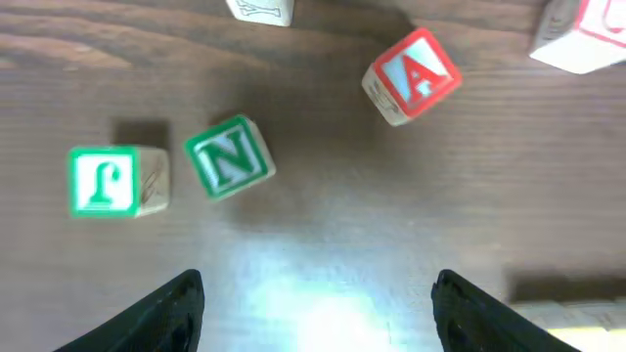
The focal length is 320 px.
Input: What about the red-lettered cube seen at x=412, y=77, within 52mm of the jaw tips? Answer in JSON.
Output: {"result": false}
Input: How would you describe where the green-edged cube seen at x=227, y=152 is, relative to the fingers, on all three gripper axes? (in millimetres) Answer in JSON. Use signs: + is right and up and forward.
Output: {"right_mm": -37, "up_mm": 21, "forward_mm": 57}
